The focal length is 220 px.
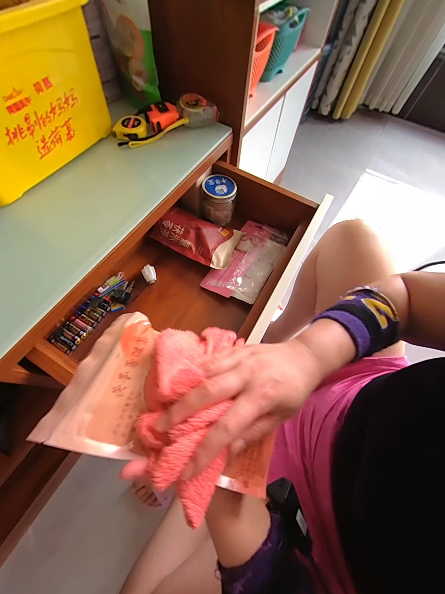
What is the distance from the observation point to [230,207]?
1.812 feet

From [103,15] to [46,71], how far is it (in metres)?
0.22

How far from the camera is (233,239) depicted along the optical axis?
550 millimetres

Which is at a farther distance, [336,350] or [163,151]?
[163,151]

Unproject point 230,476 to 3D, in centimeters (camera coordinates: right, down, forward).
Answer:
(0.8, 17.0, 21.2)

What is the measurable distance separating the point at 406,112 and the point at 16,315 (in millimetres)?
1925

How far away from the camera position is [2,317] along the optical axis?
24.07 inches

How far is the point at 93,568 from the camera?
1.865 feet

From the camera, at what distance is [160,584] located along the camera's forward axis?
0.930 feet

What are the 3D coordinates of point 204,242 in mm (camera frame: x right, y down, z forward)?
(-40, -125, 514)

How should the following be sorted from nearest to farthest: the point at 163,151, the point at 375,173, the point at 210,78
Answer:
the point at 210,78 < the point at 163,151 < the point at 375,173

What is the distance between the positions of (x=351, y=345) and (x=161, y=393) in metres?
0.21

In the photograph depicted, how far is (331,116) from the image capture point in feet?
4.26

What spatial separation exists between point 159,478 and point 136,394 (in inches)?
2.79

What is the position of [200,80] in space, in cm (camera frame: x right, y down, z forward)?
(-4.4, -44.2, 45.8)

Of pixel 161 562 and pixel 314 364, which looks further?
pixel 161 562

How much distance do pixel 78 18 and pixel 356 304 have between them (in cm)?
58.3

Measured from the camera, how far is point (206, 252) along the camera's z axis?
1.681 feet

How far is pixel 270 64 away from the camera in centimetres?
56.0

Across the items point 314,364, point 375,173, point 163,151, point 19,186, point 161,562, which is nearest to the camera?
point 314,364

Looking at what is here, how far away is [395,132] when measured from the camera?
1.21 meters

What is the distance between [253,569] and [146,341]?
0.755 ft

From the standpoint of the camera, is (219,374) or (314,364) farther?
(314,364)
